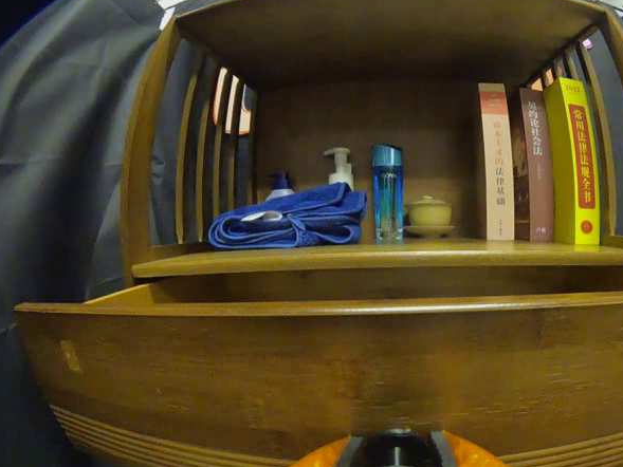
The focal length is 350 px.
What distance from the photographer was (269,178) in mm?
717

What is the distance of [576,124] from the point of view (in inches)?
13.82

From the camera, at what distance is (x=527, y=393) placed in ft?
0.410

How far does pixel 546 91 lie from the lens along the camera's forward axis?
16.08 inches

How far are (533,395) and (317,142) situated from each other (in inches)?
25.76

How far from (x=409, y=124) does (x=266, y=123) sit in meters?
0.300

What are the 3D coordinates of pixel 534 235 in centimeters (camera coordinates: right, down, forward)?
(31.7, -1.1, 42.7)

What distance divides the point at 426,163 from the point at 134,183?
1.683 ft

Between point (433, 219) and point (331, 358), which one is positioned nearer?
point (331, 358)

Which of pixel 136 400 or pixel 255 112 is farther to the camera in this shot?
pixel 255 112

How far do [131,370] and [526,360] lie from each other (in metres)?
0.218

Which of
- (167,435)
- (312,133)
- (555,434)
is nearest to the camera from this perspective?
(555,434)

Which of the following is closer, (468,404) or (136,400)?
(468,404)

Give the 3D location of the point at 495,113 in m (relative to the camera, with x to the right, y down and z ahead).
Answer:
(0.255, -0.223, 0.441)

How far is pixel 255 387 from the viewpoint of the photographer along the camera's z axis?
0.510 ft

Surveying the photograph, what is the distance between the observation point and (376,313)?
0.472ft

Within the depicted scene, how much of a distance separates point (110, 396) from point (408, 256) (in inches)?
10.45

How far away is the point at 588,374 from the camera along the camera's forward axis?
0.117m

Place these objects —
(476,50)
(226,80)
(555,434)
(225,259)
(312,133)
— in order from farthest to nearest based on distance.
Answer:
(312,133), (226,80), (476,50), (225,259), (555,434)

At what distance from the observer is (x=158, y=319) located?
168 millimetres

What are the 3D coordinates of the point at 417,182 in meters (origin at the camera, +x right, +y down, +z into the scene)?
(0.197, -0.119, 0.644)

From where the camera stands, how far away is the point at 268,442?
0.506 feet

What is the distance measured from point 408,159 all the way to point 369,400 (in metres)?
0.591
